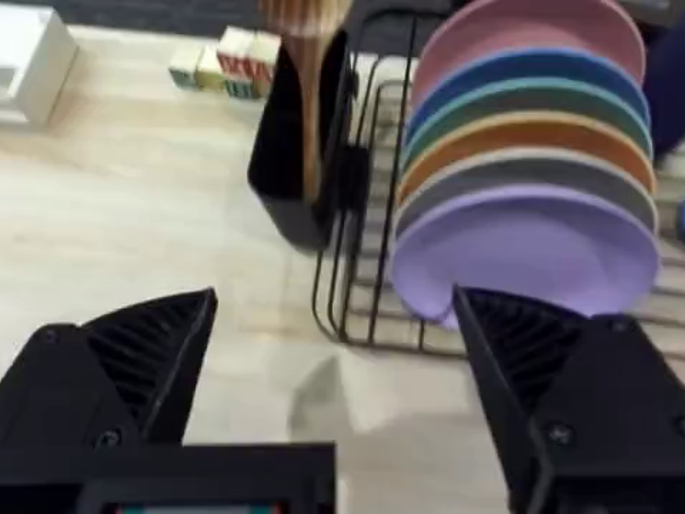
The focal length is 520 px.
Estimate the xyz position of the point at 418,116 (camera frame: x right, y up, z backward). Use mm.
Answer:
(58, 108, -400)

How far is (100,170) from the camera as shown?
514mm

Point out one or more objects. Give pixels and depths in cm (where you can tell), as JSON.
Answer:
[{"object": "tall black utensil cup", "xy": [293, 143]}, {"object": "wooden handle", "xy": [311, 57], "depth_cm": 34.6}]

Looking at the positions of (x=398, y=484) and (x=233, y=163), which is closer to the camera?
(x=398, y=484)

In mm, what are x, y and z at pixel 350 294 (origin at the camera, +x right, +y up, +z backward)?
(7, -34, -464)

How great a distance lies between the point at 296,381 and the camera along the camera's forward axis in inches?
17.24

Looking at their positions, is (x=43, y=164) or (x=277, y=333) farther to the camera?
(x=43, y=164)

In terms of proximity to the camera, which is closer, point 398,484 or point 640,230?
point 640,230

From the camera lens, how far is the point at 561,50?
35.5cm

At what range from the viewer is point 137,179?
510 mm

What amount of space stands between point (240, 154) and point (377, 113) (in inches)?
5.70

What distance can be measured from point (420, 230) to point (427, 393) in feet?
0.49

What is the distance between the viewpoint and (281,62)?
0.40m

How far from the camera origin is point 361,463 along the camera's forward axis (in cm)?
41.5

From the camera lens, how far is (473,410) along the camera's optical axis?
0.43 metres

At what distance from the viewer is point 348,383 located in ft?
1.43

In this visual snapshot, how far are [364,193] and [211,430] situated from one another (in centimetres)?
24.8

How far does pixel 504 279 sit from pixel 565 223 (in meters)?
0.07
